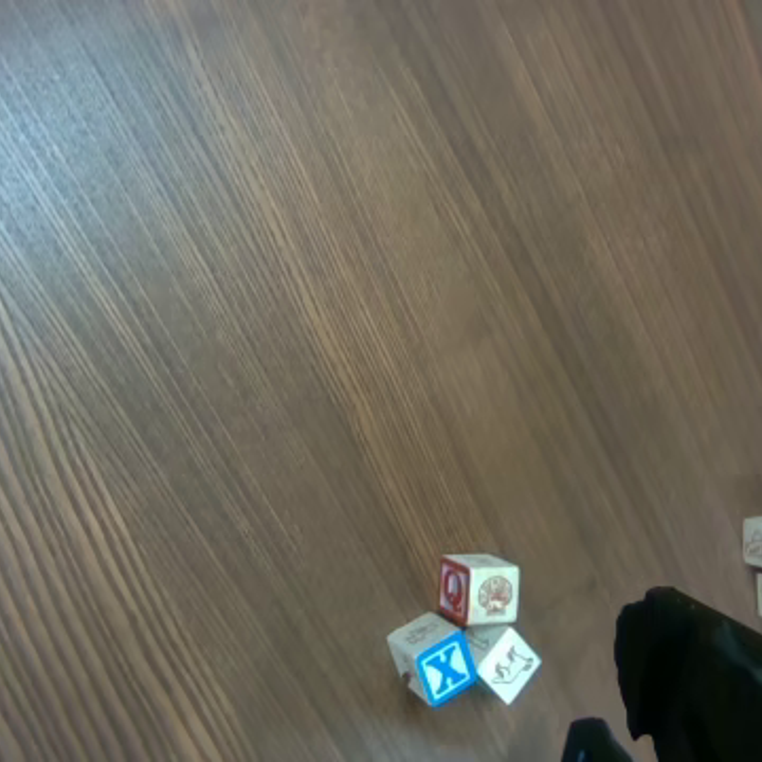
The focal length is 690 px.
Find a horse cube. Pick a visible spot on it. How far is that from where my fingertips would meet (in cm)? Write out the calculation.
Where the fingertips would meet: at (298, 625), depth ≈ 9.5 cm
Horse cube: at (428, 646), depth ≈ 34.2 cm
Ahead = object depth − fingertip depth = 34.2 − 9.5 = 24.7 cm
Right of the fingertips ≈ 6.2 cm
Down from the fingertips ≈ 9.8 cm
Distance = √(ahead² + right² + down²) = √(24.7² + 6.2² + 9.8²) = 27.3 cm
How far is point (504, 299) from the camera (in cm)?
39.3
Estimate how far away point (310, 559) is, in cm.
35.0
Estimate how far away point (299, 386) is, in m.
0.35
